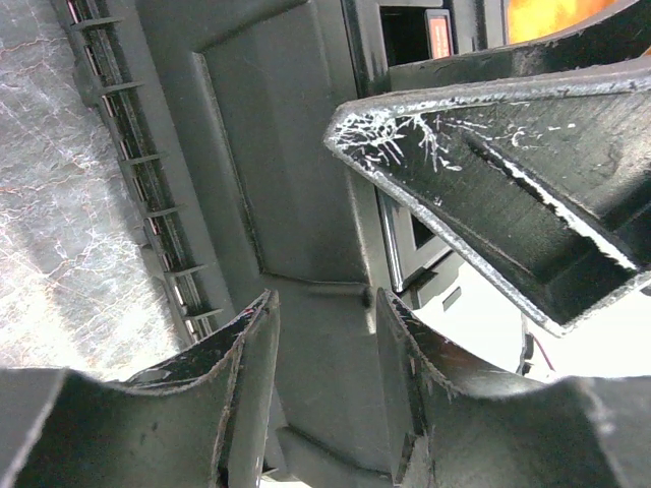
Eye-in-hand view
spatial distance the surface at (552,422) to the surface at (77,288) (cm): 29.4
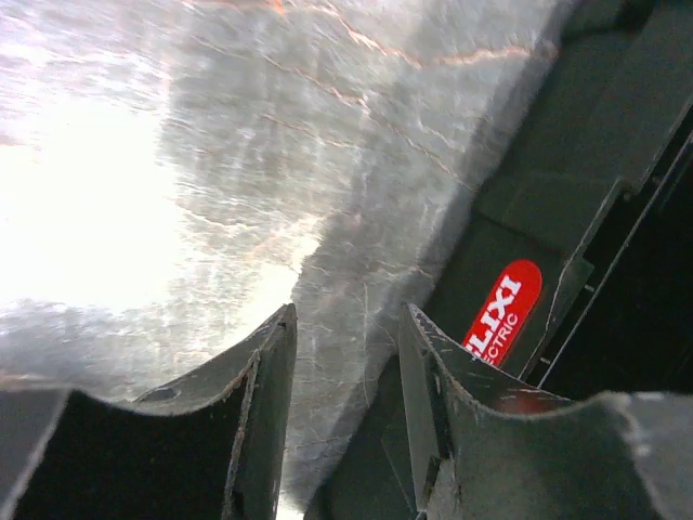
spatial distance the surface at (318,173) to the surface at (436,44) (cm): 8.7
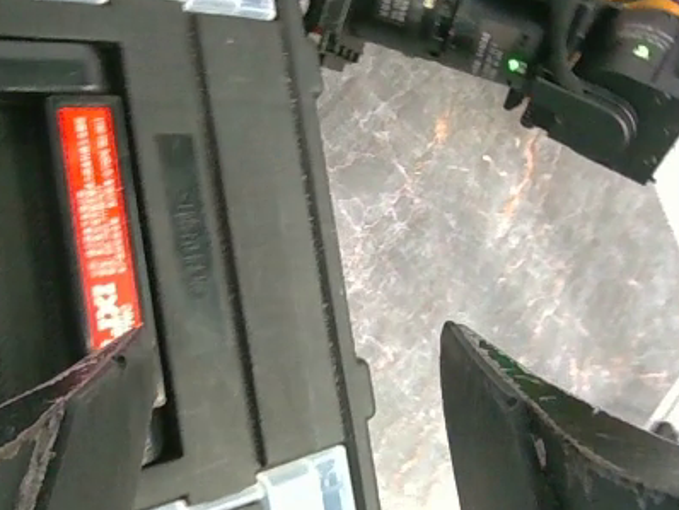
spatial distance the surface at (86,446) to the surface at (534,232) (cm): 57.3
